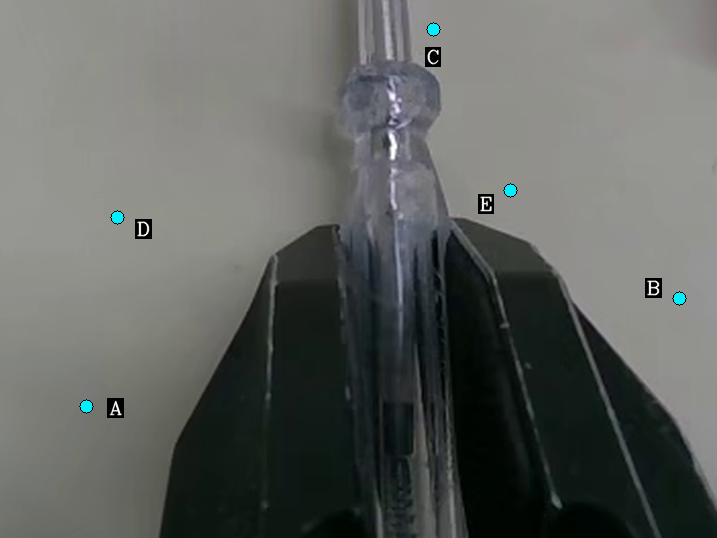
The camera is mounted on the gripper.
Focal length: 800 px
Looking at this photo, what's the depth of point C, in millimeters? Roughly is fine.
111

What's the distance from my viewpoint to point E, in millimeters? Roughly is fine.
107

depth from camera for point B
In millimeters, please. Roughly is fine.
106

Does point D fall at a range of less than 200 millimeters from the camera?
yes

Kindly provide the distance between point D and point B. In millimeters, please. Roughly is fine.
76

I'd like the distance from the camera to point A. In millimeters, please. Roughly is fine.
98

